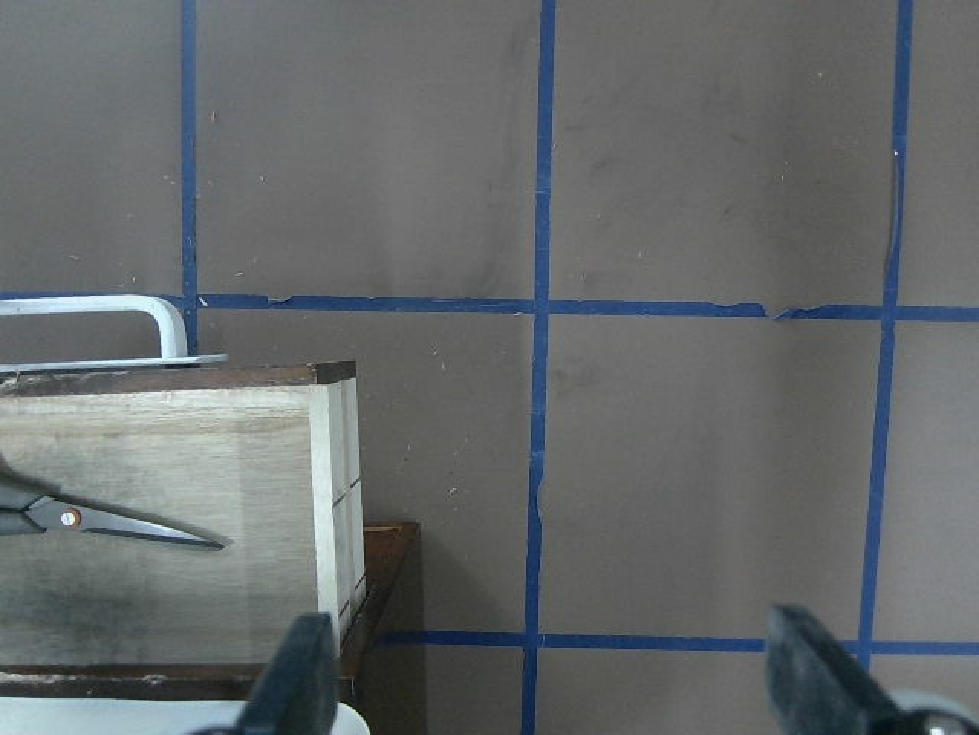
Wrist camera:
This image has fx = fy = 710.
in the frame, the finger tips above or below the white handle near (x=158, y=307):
below
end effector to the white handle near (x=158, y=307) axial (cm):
32.9
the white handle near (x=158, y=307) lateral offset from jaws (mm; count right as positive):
-243
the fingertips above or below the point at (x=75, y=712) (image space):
above
